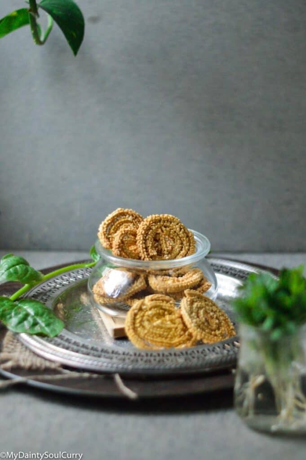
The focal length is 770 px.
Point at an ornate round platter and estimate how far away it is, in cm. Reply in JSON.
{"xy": [121, 353], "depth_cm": 74.2}
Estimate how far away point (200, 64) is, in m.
1.080
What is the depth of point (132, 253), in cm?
85.3
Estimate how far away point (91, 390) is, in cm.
69.5
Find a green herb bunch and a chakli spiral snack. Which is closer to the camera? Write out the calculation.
Green herb bunch: at (274, 302), depth ≈ 65.5 cm
Chakli spiral snack: at (157, 324), depth ≈ 76.8 cm
Compare the depths: 65.5 < 76.8
Closer to the camera: green herb bunch
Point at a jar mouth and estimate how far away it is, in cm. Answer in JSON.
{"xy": [158, 263], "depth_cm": 82.4}
